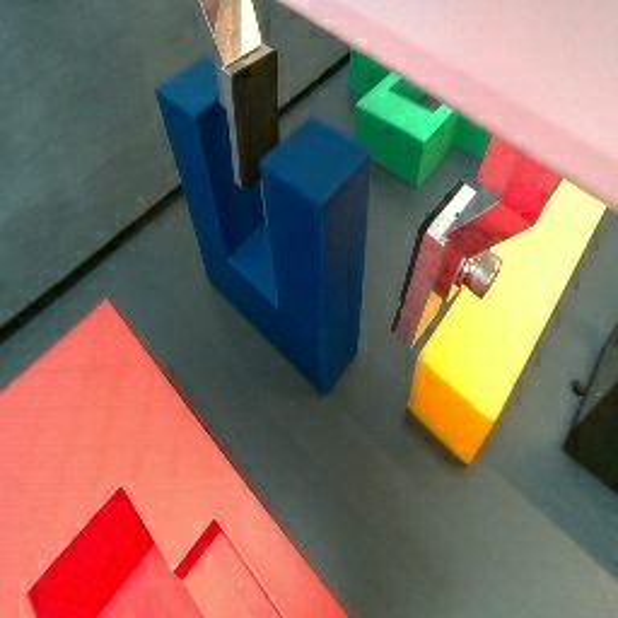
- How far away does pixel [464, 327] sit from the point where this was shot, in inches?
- about 6.9 inches
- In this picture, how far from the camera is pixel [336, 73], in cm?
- about 36.9 centimeters
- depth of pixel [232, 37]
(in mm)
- about 146 millimeters
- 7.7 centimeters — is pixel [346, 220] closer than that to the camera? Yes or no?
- no
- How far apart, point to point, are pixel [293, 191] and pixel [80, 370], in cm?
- about 10.4 centimeters
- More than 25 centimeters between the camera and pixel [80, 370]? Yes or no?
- no
